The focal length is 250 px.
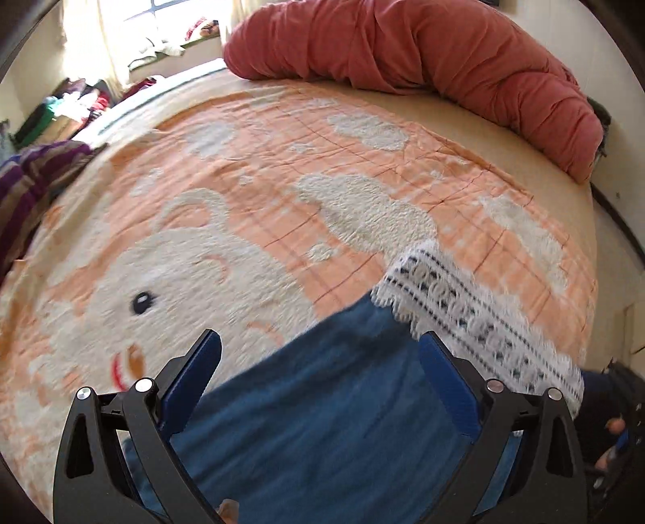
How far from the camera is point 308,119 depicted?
372mm

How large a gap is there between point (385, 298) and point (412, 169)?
193mm

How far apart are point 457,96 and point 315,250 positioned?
20.70 inches

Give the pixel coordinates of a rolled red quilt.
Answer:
(443,53)

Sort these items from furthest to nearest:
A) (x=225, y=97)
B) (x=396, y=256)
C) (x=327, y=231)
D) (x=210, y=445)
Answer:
1. (x=225, y=97)
2. (x=327, y=231)
3. (x=396, y=256)
4. (x=210, y=445)

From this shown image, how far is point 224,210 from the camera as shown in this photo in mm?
258

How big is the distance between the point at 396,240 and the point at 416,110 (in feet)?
1.152

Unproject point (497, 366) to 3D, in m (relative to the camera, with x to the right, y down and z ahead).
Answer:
(0.121, 0.068, 0.127)

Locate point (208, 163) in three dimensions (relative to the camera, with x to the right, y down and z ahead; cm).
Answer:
(-16.4, -15.0, 31.5)

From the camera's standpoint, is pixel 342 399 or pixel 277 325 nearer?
pixel 342 399

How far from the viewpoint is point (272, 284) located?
8.03 inches

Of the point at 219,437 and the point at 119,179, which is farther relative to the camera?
the point at 119,179

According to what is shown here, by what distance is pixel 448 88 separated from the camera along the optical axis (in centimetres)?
39.7

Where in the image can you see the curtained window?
(120, 24)

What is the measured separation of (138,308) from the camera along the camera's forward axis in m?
0.192

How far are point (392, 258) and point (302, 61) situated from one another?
1.778ft

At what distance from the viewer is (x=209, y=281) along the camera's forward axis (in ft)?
0.680

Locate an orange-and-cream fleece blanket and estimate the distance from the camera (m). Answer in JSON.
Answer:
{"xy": [363, 161], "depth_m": 0.291}

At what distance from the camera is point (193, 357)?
84 millimetres

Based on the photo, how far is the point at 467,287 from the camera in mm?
156
